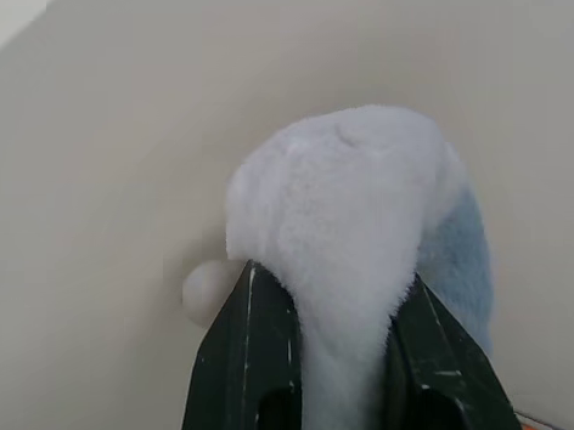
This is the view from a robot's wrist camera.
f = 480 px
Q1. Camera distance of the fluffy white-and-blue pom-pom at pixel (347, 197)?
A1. 7.2 centimeters

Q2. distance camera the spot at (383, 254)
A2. 7.0 centimeters

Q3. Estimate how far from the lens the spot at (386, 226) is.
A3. 7.2 centimeters

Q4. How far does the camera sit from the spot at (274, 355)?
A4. 6.0 centimeters

